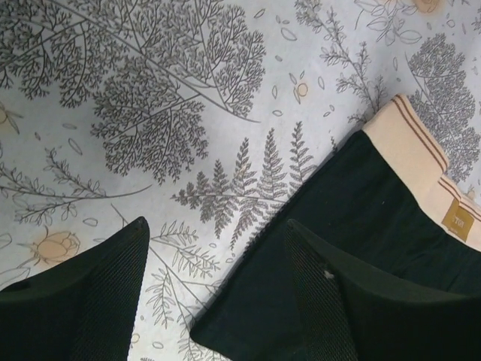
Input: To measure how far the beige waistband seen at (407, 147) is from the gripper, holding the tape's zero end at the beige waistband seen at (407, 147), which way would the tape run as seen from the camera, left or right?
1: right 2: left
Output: 2
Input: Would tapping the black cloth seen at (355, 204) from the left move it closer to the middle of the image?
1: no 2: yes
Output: 1
